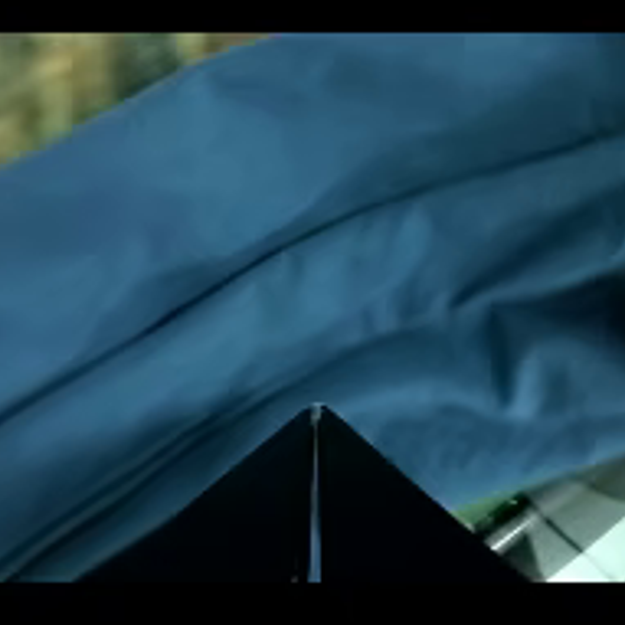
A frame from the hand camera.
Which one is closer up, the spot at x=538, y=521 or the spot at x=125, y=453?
spot at x=125, y=453
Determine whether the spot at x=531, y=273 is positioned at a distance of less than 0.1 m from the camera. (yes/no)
no
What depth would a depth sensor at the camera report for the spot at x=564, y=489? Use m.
0.307
